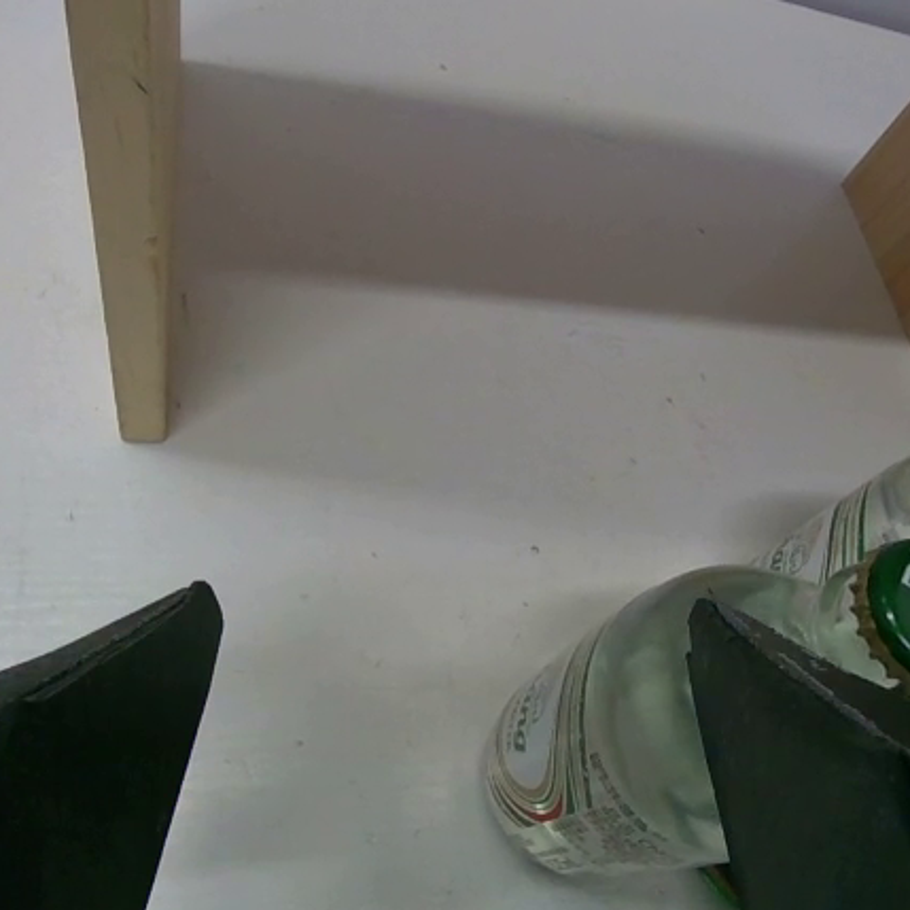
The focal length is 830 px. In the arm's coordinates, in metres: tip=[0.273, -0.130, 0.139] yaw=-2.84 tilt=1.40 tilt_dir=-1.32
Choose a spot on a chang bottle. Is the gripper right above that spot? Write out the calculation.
Chang bottle: pixel (624, 722)
Where the gripper would land: (331, 765)
Error right in the picture: about 0.050 m
Error up in the picture: about -0.006 m (as if seen from straight overhead; perspective puts the point's pixel above the landing spot)
Picture right, in the arm's axes = (cos(yaw), sin(yaw)) = (cos(-2.84), sin(-2.84)) = (-0.955, -0.297)
Picture up, in the arm's axes = (-sin(yaw), cos(yaw)) = (0.297, -0.955)
Move = error right * picture right + error up * picture up = 0.050 * (-0.955, -0.297) + (-0.006) * (0.297, -0.955) = (-0.050, -0.009) m
Goal = tip + move = (0.273, -0.130) + (-0.050, -0.009) = (0.223, -0.139) m
Length of the move = sqrt((-0.050)^2 + (-0.009)^2) = 0.051 m
Lined up (within 0.02 m)? 0.051 >= 0.02, so no
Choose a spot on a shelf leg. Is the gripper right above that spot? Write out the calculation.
Shelf leg: pixel (126, 213)
Where the gripper would land: (331, 765)
Error right in the picture: about -0.077 m
Error up in the picture: about 0.098 m
Picture right, in the arm's axes = (cos(yaw), sin(yaw)) = (cos(-2.84), sin(-2.84)) = (-0.955, -0.297)
Picture up, in the arm's axes = (-sin(yaw), cos(yaw)) = (0.297, -0.955)
Move = error right * picture right + error up * picture up = -0.077 * (-0.955, -0.297) + 0.098 * (0.297, -0.955) = (0.103, -0.071) m
Goal = tip + move = (0.273, -0.130) + (0.103, -0.071) = (0.376, -0.201) m
Length of the move = sqrt(0.103^2 + (-0.071)^2) = 0.125 m
Lined up (within 0.02 m)? 0.125 >= 0.02, so no
